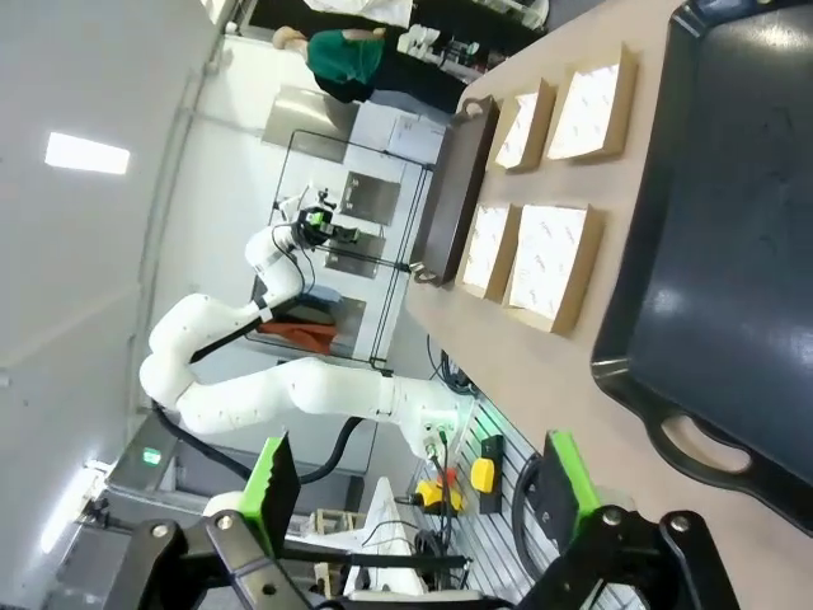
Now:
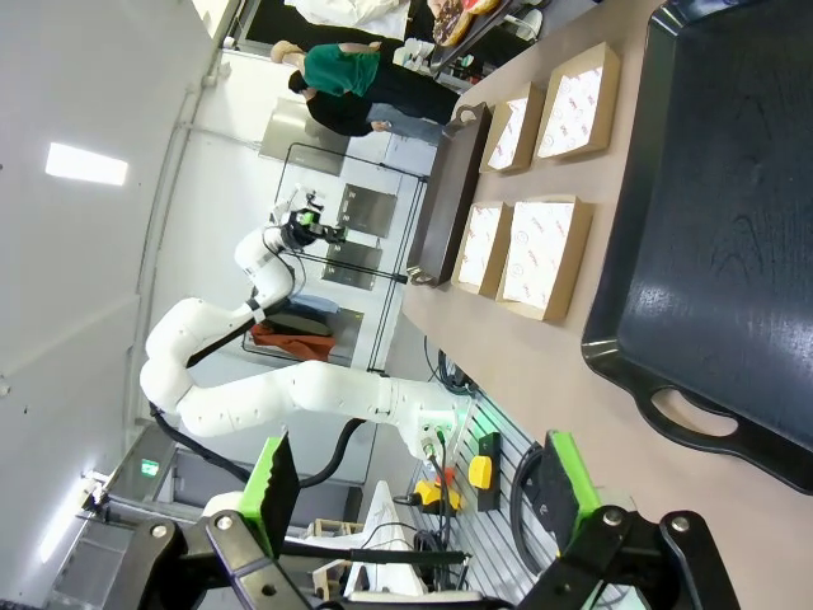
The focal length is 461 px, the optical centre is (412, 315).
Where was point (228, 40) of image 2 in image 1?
[230, 25]
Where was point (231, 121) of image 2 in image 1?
[234, 107]
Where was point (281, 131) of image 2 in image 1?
[284, 118]
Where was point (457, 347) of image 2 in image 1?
[461, 350]
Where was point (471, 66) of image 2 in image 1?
[477, 54]
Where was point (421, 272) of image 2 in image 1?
[424, 269]
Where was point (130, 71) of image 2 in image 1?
[131, 60]
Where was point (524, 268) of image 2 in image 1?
[531, 274]
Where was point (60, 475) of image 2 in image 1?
[61, 467]
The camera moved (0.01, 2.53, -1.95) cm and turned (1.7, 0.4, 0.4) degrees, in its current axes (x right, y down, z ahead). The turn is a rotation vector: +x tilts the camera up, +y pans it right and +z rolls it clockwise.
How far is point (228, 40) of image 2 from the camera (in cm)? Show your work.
Match in image 1: (230, 25)
Lens distortion: too large to triangulate
Depth ≈ 371.1 cm
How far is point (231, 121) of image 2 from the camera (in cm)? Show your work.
Match in image 1: (234, 107)
Lens distortion: too large to triangulate
Depth ≈ 389.0 cm
